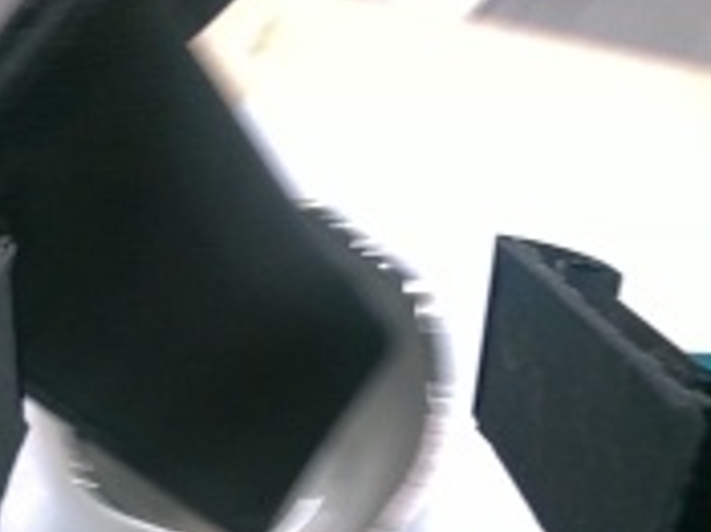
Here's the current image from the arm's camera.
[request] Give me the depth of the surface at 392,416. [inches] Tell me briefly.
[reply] The camera sees the surface at 392,416 at a depth of 12.3 inches.
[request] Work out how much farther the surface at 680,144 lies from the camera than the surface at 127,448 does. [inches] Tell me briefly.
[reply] With the surface at 127,448 set to zero depth, the surface at 680,144 sits at 11.4 inches.
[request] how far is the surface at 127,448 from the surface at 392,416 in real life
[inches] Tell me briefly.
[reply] As the crow flies, the surface at 392,416 to the surface at 127,448 is 4.5 inches.
